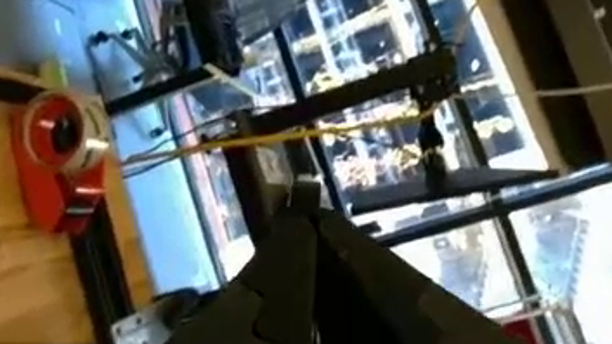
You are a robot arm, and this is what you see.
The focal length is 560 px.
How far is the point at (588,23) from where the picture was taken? ~3.26 meters.
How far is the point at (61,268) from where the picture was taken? ~0.62 meters.
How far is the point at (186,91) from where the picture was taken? ~2.29 meters.
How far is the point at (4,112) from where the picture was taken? ~0.60 meters.
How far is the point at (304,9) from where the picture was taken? ~3.60 meters.
